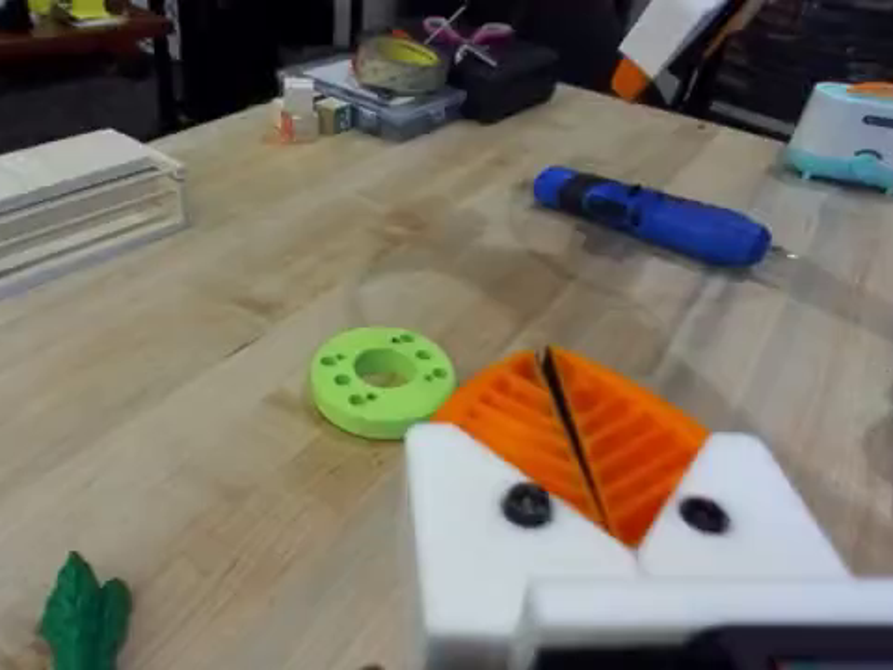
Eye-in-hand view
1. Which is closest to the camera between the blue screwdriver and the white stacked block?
white stacked block
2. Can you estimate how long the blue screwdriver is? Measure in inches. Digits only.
7.9
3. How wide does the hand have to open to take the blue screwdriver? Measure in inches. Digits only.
1.8
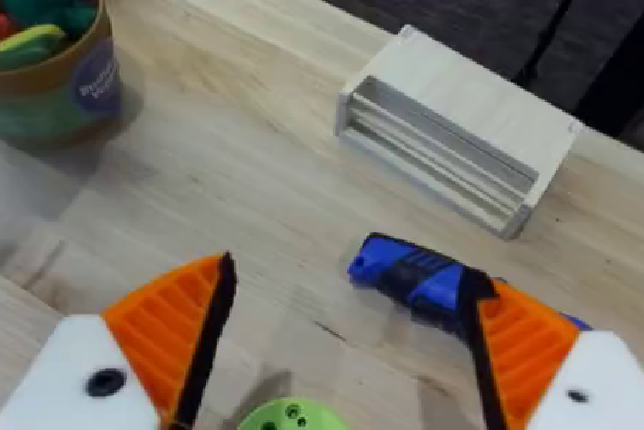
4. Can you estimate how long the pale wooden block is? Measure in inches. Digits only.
7.1
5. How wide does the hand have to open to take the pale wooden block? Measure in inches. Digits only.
4.6
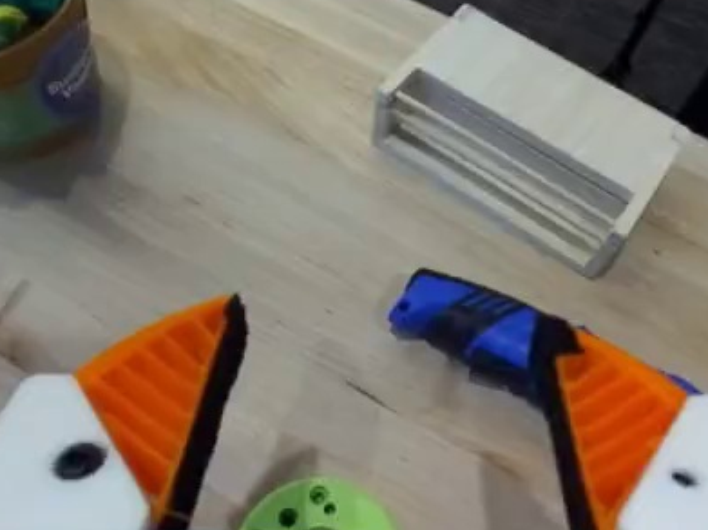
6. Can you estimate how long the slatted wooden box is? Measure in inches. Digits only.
7.2
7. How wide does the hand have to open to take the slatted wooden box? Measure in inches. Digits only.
4.6
